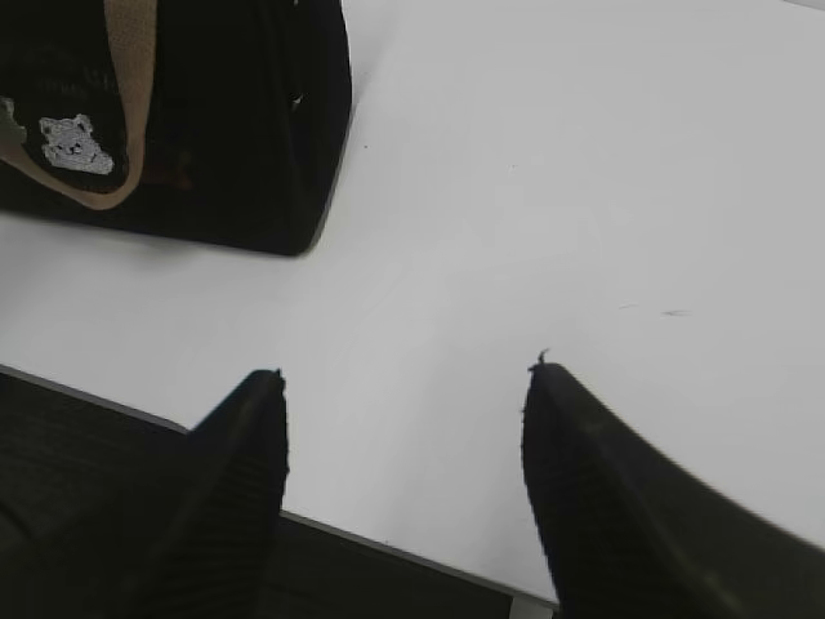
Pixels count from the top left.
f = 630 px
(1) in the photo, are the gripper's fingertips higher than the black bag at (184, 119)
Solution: no
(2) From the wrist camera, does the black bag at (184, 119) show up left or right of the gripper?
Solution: left
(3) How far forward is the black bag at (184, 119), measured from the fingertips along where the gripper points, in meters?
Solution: 0.230
